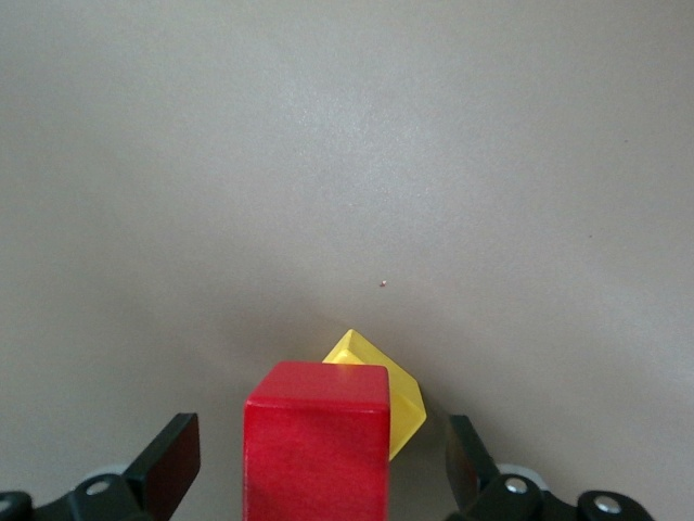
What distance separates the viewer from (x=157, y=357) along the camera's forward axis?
0.24 metres

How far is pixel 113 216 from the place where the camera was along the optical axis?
0.785 feet

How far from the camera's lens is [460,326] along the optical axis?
0.756 ft

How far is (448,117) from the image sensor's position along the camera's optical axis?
0.22 meters

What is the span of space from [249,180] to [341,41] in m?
0.09

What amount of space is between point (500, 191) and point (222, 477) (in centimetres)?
22.6

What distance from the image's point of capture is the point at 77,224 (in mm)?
241

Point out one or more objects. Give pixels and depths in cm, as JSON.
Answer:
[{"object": "yellow block", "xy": [406, 407], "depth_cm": 18.9}, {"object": "red block", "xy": [317, 441], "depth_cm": 13.8}]

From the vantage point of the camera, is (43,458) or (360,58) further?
(43,458)

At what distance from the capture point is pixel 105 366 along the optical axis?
0.803 ft

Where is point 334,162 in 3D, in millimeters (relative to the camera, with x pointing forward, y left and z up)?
(230, 9, 56)

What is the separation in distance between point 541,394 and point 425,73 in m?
0.19

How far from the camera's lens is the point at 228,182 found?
0.767ft

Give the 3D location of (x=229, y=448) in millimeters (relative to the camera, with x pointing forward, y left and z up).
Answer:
(243, 70, -106)

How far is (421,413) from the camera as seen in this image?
190mm

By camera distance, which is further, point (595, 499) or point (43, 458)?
point (43, 458)

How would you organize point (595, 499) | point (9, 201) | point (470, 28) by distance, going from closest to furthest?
point (595, 499)
point (470, 28)
point (9, 201)

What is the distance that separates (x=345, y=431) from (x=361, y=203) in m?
0.13
